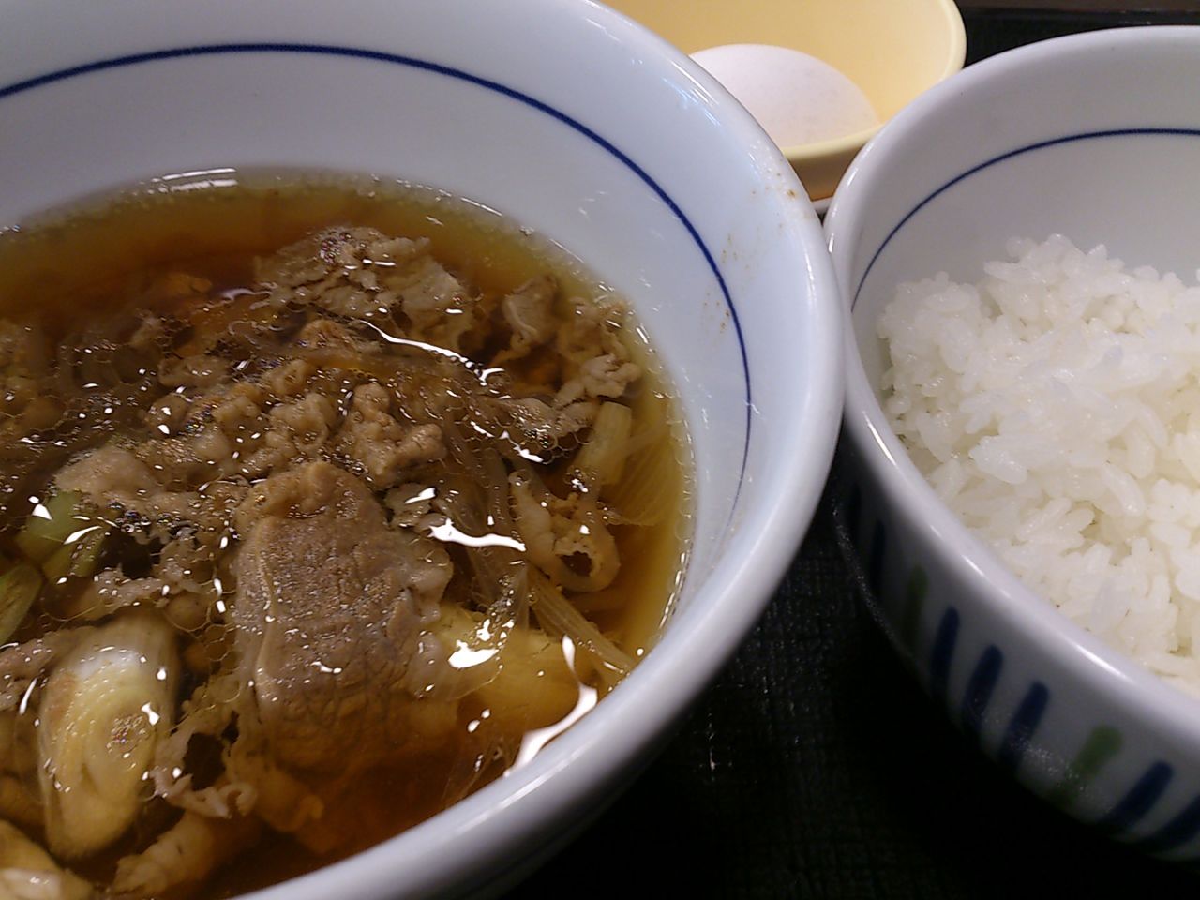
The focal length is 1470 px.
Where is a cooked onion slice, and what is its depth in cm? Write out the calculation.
Position in the image: (105, 729)
Opposite edges: (67, 857), (141, 612)
Size in the image = sqrt((141 - 67)^2 + (857 - 612)^2) = 256 px
True size: about 3.8 cm
Depth = focal length * true size / size in the image = 1470 * 3.8 / 256 = 21.8 cm
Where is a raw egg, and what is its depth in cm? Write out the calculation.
Position in the image: (789, 91)
Opposite edges: (694, 52), (874, 125)
Size in the image = sqrt((874 - 694)^2 + (125 - 52)^2) = 194 px
True size: about 5.2 cm
Depth = focal length * true size / size in the image = 1470 * 5.2 / 194 = 39.4 cm
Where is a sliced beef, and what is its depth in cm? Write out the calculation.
Position in the image: (334, 616)
Opposite edges: (315, 462), (351, 757)
Size in the image = sqrt((351 - 315)^2 + (757 - 462)^2) = 297 px
True size: about 4.6 cm
Depth = focal length * true size / size in the image = 1470 * 4.6 / 297 = 22.8 cm
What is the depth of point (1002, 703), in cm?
22.3
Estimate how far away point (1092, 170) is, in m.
0.315
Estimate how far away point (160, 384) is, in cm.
27.0
